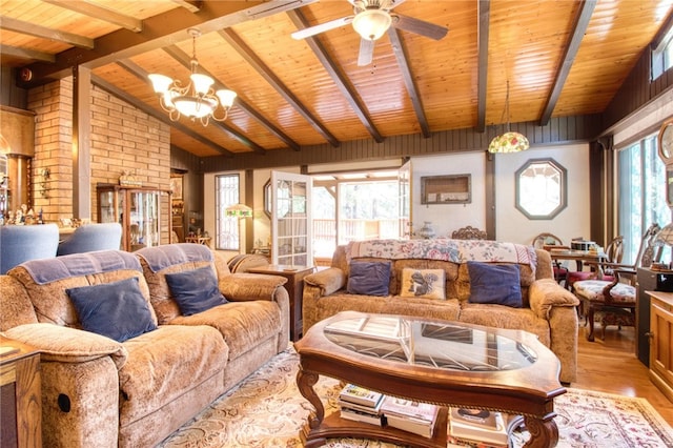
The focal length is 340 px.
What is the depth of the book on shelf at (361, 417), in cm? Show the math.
Edges: (339, 412), (381, 422)
True span: about 23.1 cm
Apparent span = sqrt((381 - 339)^2 + (422 - 412)^2) = 43 px
Depth = focal length * true span / apparent span = 340 * 23.1 / 43 = 182.7 cm
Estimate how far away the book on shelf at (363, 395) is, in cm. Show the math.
Edges: (340, 391), (381, 400)
True span: about 22.6 cm
Apparent span = sqrt((381 - 340)^2 + (400 - 391)^2) = 42 px
Depth = focal length * true span / apparent span = 340 * 22.6 / 42 = 183.0 cm
